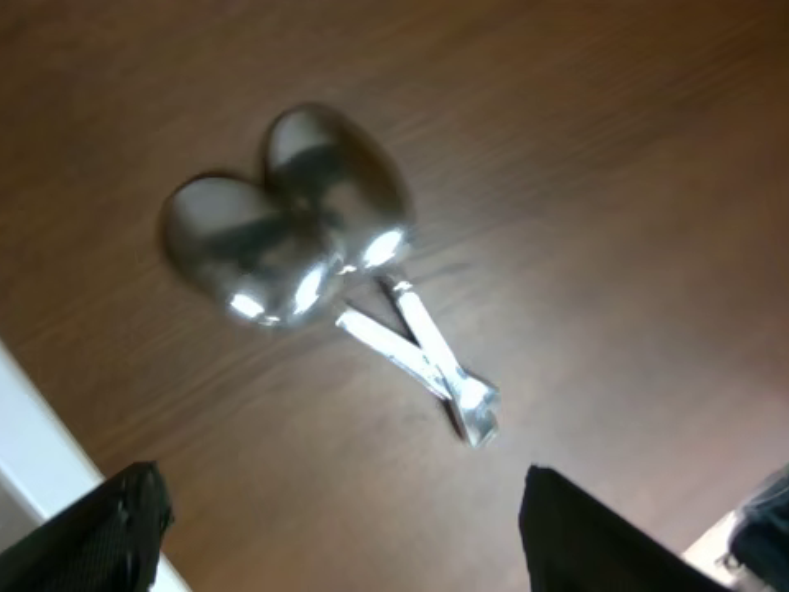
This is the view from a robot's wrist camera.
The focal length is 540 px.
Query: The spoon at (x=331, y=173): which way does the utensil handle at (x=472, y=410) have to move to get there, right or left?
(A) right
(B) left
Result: (B) left
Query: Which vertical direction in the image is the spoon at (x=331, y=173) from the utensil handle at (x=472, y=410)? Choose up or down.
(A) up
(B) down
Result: (A) up
